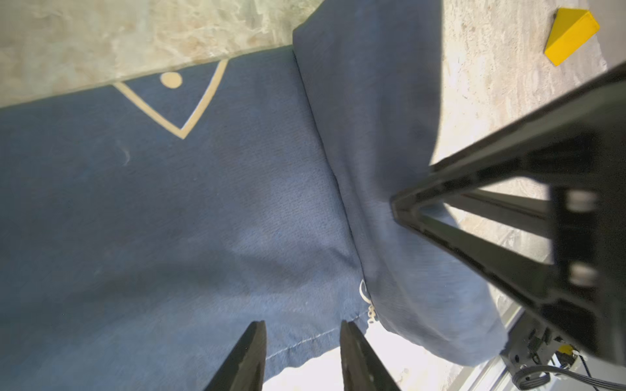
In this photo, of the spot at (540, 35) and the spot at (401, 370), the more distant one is the spot at (540, 35).
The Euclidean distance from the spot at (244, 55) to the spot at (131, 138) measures 8.8cm.
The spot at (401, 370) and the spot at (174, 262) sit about 22.8cm from each other.
